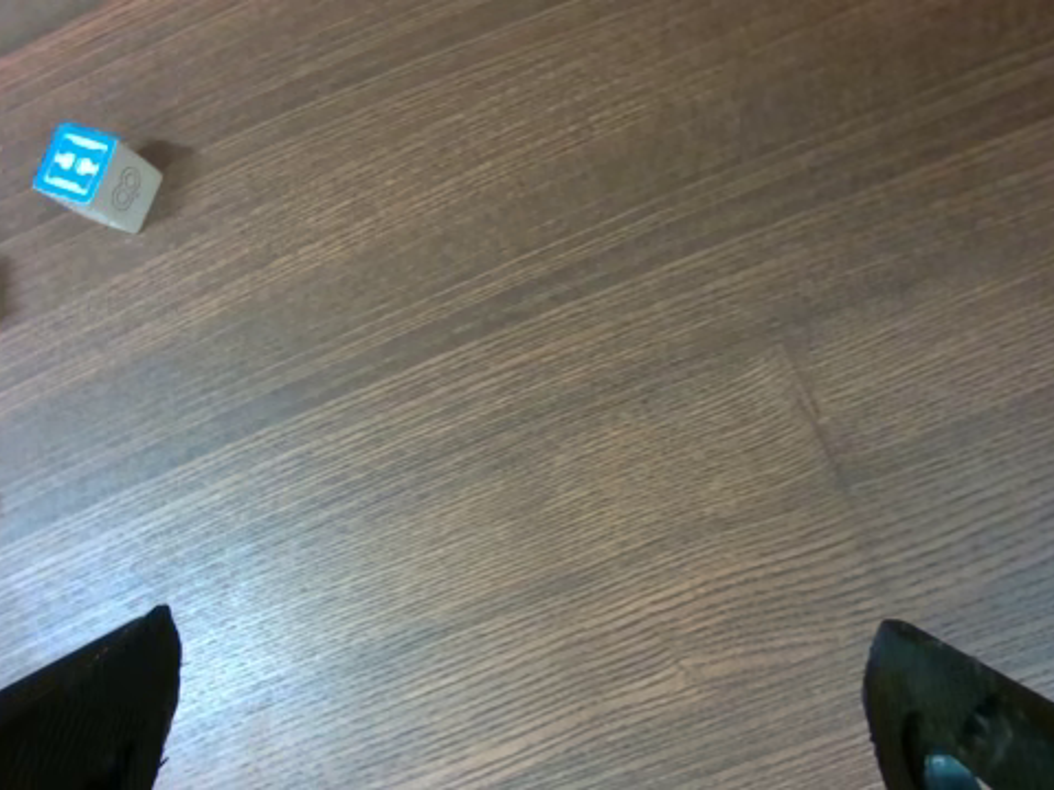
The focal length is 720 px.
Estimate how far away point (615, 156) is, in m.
0.287
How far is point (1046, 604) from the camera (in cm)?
23.2
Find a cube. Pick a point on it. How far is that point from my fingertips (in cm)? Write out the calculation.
Where the fingertips would meet: at (521, 654), depth ≈ 9.5 cm
Cube: at (97, 176), depth ≈ 28.5 cm
Ahead = object depth − fingertip depth = 28.5 − 9.5 = 19.0 cm
Right of the fingertips ≈ -17.1 cm
Down from the fingertips ≈ -12.2 cm
Distance = √(ahead² + right² + down²) = √(19.0² + (-17.1)² + (-12.2)²) = 28.3 cm
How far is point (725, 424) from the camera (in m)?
0.259
